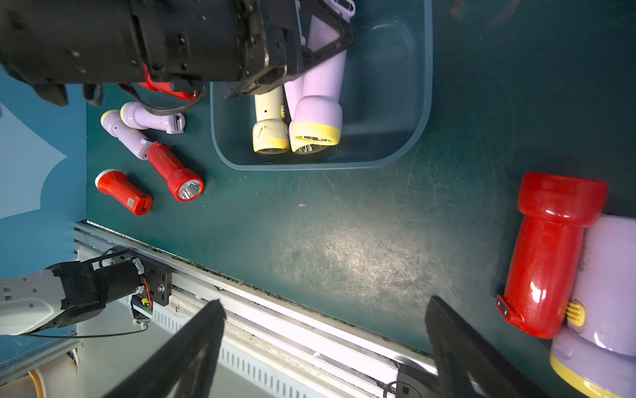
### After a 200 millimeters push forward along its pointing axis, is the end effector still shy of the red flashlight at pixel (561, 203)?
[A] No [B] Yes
[A]

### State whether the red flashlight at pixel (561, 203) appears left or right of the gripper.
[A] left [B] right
[B]

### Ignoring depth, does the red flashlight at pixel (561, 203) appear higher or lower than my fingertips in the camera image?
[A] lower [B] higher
[B]

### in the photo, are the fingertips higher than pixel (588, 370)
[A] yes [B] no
[A]

